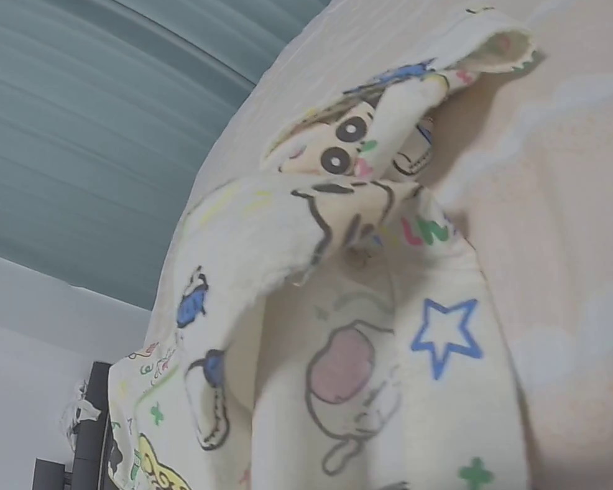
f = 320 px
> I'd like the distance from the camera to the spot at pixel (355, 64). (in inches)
Depth: 11.3 in.
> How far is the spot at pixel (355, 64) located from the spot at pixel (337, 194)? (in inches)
That's roughly 10.1 in.
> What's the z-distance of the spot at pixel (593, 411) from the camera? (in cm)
Its depth is about 4.2 cm.
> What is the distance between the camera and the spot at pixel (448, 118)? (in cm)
13.5 cm, roughly.
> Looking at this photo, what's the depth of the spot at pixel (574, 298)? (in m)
Close to 0.058 m.
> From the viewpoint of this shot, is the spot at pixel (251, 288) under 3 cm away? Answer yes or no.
no
